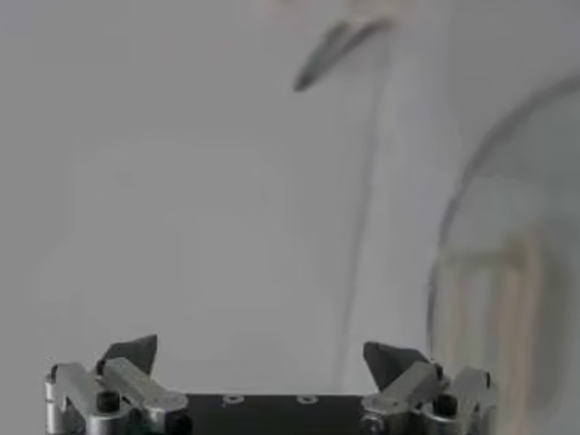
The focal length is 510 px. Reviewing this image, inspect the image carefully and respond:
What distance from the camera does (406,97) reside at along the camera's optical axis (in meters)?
0.470

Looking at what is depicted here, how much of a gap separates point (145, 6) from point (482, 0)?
1.085 ft

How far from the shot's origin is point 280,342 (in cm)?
63.8

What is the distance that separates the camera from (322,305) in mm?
639

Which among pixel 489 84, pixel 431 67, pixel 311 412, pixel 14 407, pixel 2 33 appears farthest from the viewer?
pixel 14 407

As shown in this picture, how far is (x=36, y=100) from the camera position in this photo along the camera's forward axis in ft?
1.701

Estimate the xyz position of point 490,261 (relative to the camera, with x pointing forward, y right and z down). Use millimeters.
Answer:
(346, 129, 29)

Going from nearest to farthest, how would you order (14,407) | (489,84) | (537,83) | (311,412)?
(311,412)
(537,83)
(489,84)
(14,407)

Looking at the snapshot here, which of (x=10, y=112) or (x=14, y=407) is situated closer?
(x=10, y=112)

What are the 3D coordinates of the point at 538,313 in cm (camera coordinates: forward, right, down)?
(30.1, 13.8, 5.4)

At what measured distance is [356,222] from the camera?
57.7 centimetres

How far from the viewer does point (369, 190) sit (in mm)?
545

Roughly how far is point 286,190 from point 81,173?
23.2cm

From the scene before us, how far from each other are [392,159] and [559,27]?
210 mm

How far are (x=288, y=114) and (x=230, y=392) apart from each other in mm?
349

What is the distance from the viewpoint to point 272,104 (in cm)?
57.5

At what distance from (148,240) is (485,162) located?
14.68 inches

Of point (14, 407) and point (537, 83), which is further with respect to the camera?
point (14, 407)

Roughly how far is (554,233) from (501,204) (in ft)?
0.156

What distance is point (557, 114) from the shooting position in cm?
29.5

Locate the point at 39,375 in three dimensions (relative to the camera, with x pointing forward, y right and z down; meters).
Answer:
(0.583, -0.302, 0.190)

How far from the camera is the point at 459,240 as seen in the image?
1.248 ft

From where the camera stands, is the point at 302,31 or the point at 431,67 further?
the point at 302,31
